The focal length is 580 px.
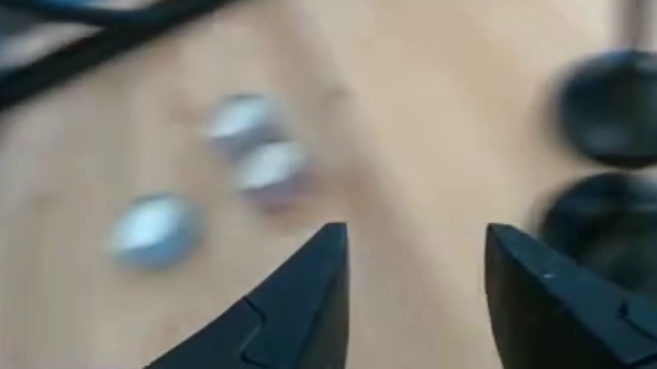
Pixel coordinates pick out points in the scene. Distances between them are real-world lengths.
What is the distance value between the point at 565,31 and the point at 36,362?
454mm

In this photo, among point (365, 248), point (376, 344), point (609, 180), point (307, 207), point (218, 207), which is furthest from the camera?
point (218, 207)

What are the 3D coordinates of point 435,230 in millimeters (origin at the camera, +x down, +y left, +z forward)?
(20, -46, 249)

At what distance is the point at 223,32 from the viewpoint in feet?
2.286

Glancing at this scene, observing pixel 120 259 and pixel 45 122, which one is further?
pixel 45 122

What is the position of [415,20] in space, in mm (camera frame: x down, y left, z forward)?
(-99, -53, 345)

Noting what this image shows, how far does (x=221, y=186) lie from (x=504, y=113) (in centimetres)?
31.6

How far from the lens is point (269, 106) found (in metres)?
0.580

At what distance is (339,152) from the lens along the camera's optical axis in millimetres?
507

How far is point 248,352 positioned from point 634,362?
0.040 m

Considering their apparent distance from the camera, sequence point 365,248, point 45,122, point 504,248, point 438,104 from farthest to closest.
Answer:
point 45,122 > point 365,248 > point 438,104 > point 504,248

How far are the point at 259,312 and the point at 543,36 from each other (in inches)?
10.78

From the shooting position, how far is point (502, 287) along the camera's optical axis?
9.4 centimetres

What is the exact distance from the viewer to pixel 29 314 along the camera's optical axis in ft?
1.691

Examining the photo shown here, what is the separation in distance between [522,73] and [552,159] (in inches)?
2.31

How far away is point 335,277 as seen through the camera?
0.085 meters

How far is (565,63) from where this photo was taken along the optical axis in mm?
281

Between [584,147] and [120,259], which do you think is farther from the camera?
[120,259]

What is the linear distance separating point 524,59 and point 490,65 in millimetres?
18

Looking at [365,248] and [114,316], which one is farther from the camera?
[114,316]

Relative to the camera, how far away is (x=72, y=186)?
609mm

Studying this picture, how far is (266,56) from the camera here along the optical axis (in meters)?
0.635

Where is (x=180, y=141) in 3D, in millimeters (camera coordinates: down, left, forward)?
(-43, 146, 593)
